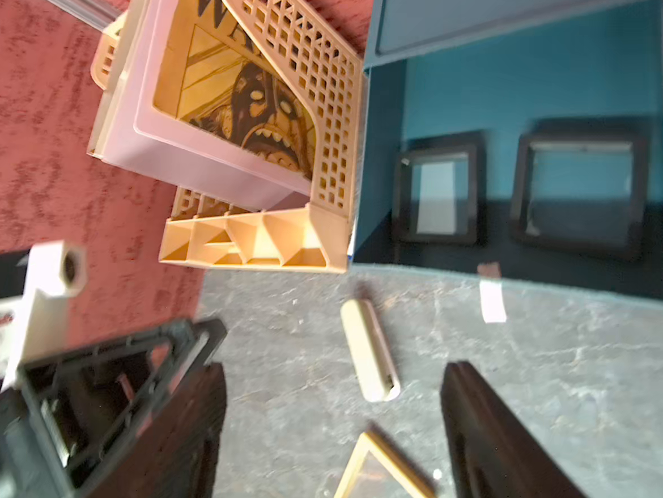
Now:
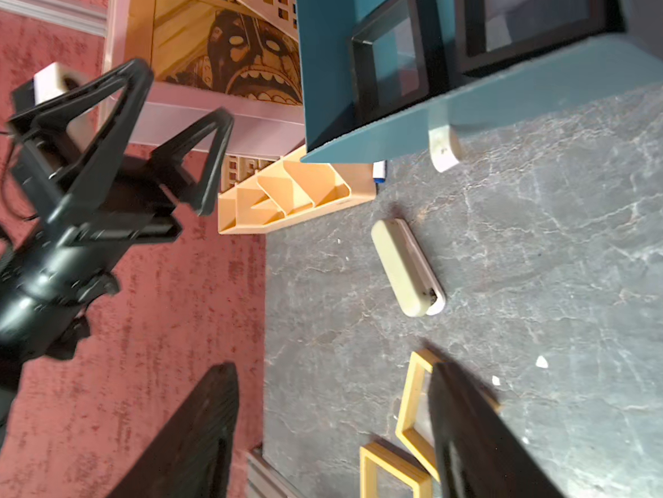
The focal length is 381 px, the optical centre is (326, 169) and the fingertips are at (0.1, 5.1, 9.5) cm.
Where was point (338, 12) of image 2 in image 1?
[392, 132]
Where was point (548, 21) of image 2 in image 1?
[590, 232]
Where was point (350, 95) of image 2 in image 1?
[389, 208]
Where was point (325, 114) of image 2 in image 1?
[368, 224]
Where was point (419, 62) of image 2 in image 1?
[467, 210]
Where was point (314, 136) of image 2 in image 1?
[362, 247]
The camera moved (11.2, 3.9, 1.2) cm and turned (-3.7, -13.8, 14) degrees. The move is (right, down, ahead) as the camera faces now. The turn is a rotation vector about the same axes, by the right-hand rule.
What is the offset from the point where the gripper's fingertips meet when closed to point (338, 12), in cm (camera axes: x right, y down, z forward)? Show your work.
Same point in image 1: (392, 132)
Lens distortion: small
Without the rotation = (392, 132) rotated by (3.7, 13.8, -14) degrees = (478, 76)
Shift in x = 478 − 338 = 140 px
Pixels from centre = 478 − 326 = 152 px
Depth = (focal length × move right − pixels from centre × move ahead) ÷ shift = (381 × 11.2 − 152 × 1.2) ÷ 140 = (4267.2 − 182.4) ÷ 140 = 4084.8 ÷ 140 = 29.2 cm
Right of the camera ≈ 0.9 cm
Down from the camera ≈ -11.2 cm
Offset = (right, down, depth) − fingertips = (0.9, -11.2, 29.2) − (0.1, 5.1, 9.5) = (0.8, -16.3, 19.7) cm
If I closed now, would that point be between the fingertips? no
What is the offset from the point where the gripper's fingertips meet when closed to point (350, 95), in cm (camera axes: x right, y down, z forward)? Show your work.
Same point in image 1: (389, 208)
Lens distortion: small
Without the rotation = (389, 208) rotated by (3.7, 13.8, -14) degrees = (493, 156)
Shift in x = 493 − 350 = 143 px
Pixels from centre = 493 − 326 = 167 px
Depth = (focal length × move right − pixels from centre × move ahead) ÷ shift = (381 × 11.2 − 167 × 1.2) ÷ 143 = (4267.2 − 200.4) ÷ 143 = 4066.8 ÷ 143 = 28.4 cm
Right of the camera ≈ 1.8 cm
Down from the camera ≈ -5.2 cm
Offset = (right, down, depth) − fingertips = (1.8, -5.2, 28.4) − (0.1, 5.1, 9.5) = (1.7, -10.3, 18.9) cm
If I closed now, would that point be between the fingertips? no
